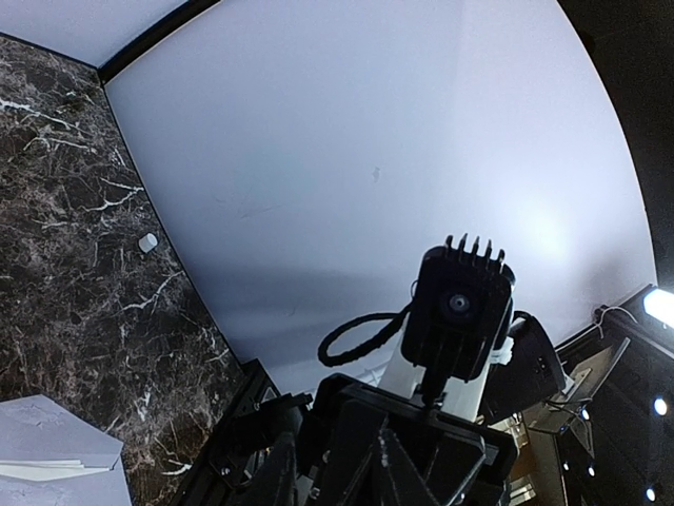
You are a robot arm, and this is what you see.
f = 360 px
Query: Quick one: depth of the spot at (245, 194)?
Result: Looks like 26.7 inches.
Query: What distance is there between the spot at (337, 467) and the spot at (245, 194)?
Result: ~24.4 inches
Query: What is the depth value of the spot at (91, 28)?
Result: Close to 19.4 inches.
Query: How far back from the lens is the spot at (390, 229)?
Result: The depth is 26.1 inches.
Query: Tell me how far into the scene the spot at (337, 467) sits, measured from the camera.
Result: About 4.3 inches from the camera.
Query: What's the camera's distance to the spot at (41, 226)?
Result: Looks like 13.6 inches.
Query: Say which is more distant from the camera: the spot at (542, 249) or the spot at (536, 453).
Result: It's the spot at (536, 453).
